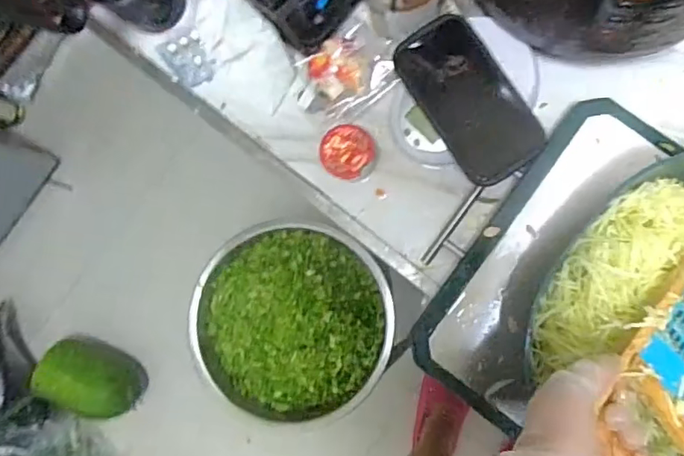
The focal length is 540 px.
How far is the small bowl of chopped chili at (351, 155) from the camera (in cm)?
53.2
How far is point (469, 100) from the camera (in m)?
0.504
